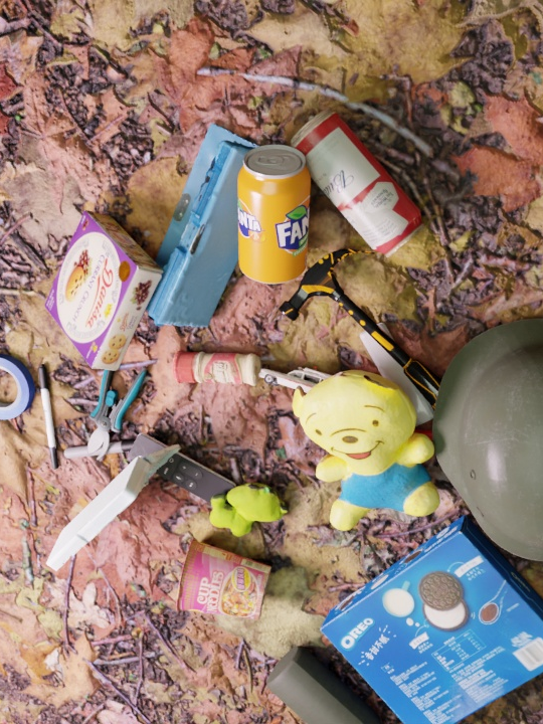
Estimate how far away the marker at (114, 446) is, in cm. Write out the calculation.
Opposite edges: (68, 459), (162, 442)
Actual size across the view ≈ 12.8 cm
Size in the image = √((162 - 68)² + (459 - 442)²) = 96 px
Focal length ≈ 920 px
Depth = focal length · actual size / size in the image = 920 · 12.8 / 96 = 122.7 cm
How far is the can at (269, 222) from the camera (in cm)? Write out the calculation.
Opposite edges: (274, 144), (274, 284)
Actual size across the view ≈ 15.6 cm
Size in the image = 284 - 144 = 140 px
Depth = focal length · actual size / size in the image = 920 · 15.6 / 140 = 102.5 cm
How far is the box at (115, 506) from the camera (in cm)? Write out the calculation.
Opposite edges: (47, 566), (170, 445)
Actual size across the view ≈ 22.0 cm
Size in the image = √((170 - 47)² + (566 - 445)²) = 173 px
Depth = focal length · actual size / size in the image = 920 · 22.0 / 173 = 117.0 cm
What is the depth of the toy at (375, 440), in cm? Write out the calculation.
Opposite edges: (360, 370), (408, 515)
Actual size across the view ≈ 17.7 cm
Size in the image = √((408 - 360)² + (515 - 370)²) = 153 px
Depth = focal length · actual size / size in the image = 920 · 17.7 / 153 = 106.4 cm
